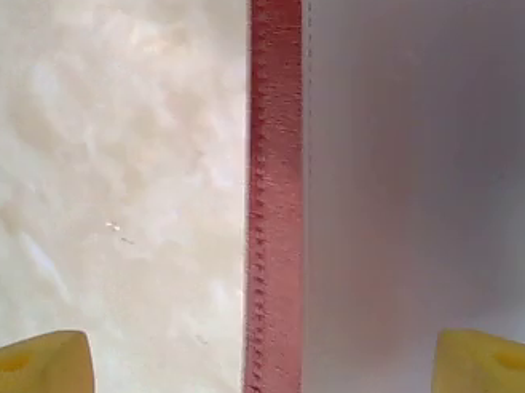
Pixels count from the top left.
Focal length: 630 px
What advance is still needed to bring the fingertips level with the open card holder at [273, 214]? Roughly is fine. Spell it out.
six centimetres

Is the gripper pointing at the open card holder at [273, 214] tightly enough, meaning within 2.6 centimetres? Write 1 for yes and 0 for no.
1

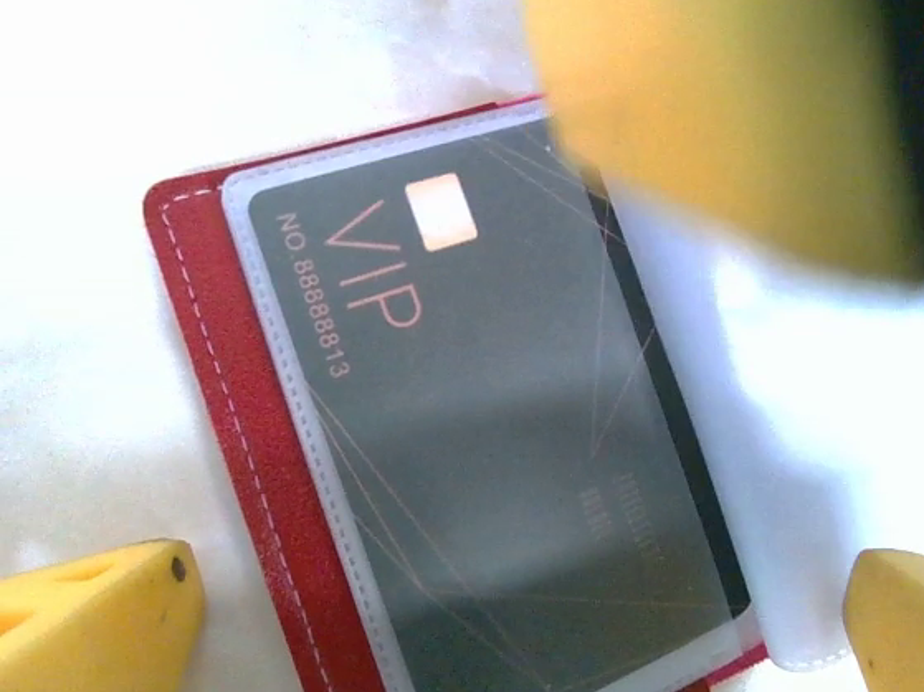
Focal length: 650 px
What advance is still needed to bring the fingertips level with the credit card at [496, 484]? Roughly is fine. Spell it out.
one centimetre

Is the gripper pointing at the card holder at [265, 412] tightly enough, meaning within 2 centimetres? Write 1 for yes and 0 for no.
0

